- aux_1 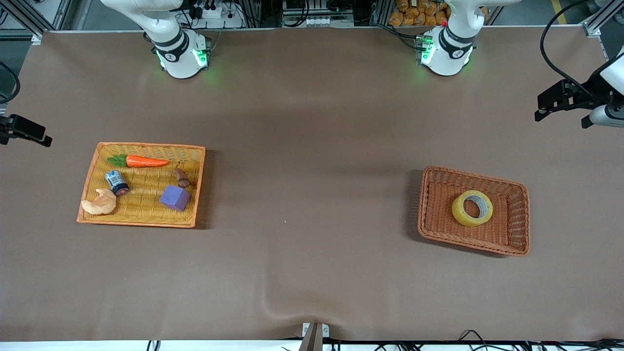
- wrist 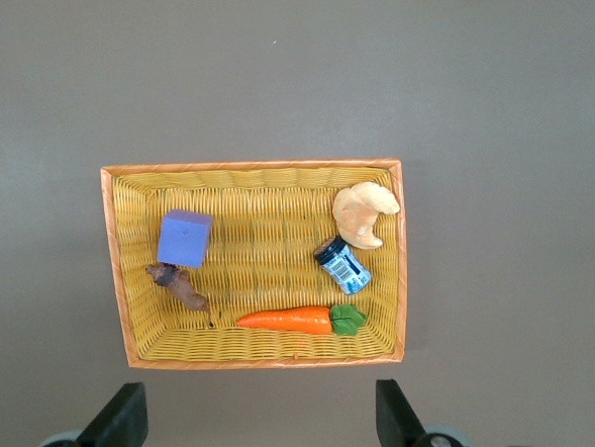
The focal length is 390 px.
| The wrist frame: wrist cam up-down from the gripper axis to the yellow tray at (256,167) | up: 4.7 inches |
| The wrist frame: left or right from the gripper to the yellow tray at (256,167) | left |
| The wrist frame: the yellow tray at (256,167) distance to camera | 19.9 inches |
